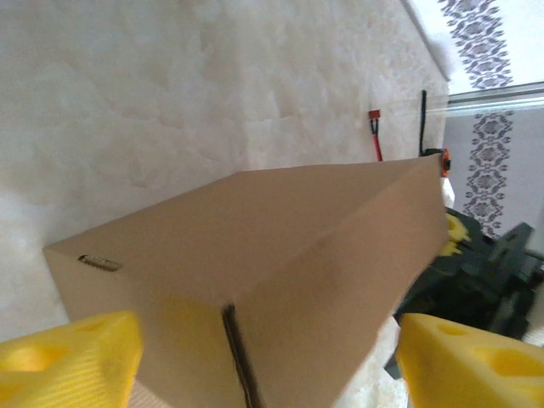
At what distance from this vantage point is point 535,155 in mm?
649

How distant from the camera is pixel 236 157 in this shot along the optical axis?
0.270m

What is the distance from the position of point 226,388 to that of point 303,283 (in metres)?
0.036

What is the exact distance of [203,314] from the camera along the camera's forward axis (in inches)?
3.34

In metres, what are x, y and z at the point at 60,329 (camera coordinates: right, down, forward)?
(-0.048, 0.029, 0.078)

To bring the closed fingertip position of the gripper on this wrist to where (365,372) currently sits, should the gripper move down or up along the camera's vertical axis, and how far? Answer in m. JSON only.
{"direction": "down", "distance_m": 0.207}

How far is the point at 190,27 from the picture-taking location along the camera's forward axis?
230mm

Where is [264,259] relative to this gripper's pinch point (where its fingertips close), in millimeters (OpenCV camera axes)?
(-1, -19, 6)

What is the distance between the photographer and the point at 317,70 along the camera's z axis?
344mm

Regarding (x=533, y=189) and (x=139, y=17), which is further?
(x=533, y=189)

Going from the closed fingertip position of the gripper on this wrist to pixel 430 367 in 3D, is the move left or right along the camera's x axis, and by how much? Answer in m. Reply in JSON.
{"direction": "right", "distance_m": 0.035}

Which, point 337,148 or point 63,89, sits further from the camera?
point 337,148

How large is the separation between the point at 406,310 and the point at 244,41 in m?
0.229

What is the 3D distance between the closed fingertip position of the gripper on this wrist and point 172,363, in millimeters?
39

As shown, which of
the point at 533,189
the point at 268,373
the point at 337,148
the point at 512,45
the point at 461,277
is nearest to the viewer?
the point at 268,373

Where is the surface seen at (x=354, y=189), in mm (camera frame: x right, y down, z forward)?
(38, -8, 145)

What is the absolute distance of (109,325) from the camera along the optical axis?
0.261 ft

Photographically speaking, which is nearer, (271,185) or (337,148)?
(271,185)

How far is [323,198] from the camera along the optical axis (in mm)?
144

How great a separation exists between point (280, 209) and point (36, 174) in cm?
12.7

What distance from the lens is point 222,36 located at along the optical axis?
250 mm

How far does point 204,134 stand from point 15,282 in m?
0.145

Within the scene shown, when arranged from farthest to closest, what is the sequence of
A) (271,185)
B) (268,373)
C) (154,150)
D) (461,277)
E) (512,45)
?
(512,45)
(154,150)
(271,185)
(461,277)
(268,373)

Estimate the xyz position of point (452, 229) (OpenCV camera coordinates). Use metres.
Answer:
(0.105, 0.013, 0.186)

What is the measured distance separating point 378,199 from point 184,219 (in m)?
0.092

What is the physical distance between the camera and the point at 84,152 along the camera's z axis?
0.186 metres

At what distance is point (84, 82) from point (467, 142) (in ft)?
2.551
